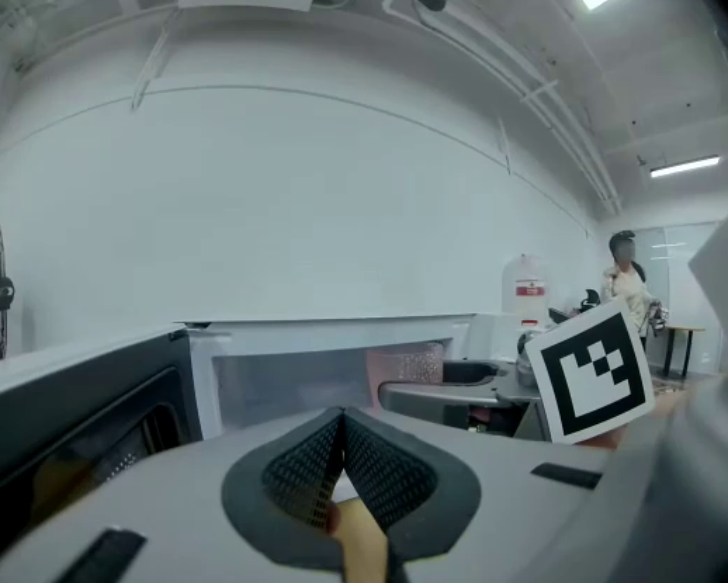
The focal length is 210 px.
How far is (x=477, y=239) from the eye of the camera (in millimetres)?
1277

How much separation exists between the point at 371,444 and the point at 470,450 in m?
0.04

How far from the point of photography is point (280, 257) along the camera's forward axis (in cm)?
79.8

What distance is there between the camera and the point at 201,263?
67.0 centimetres

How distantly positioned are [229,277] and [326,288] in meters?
0.39

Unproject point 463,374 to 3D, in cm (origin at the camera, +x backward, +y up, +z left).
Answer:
(-20.5, -8.5, -10.5)

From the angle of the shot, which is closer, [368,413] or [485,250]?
[368,413]

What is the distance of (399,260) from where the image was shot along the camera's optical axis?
40.38 inches

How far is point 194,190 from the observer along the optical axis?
655 mm

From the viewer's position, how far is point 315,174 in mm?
868

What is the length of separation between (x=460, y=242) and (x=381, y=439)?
131.2 cm

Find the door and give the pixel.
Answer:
[41,431]

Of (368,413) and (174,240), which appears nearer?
(368,413)

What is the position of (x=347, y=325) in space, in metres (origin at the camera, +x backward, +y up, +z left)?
(-0.192, -0.031, 0.015)

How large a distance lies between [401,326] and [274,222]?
2.508ft

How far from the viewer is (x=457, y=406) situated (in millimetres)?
126

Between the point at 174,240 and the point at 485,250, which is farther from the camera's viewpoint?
the point at 485,250

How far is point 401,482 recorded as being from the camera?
63 mm
